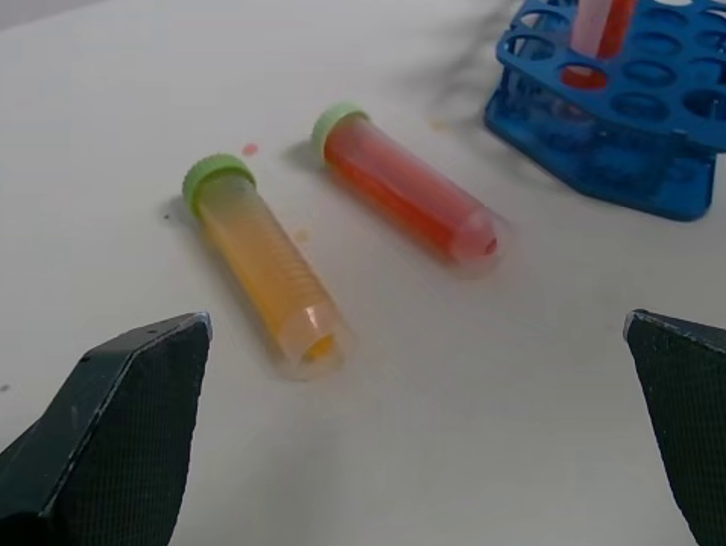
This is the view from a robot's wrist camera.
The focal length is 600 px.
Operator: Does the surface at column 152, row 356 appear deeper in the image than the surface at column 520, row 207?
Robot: no
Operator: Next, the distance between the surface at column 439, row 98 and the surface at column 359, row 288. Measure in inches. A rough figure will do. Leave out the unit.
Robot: 6
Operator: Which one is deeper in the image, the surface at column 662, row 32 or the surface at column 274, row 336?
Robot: surface at column 662, row 32
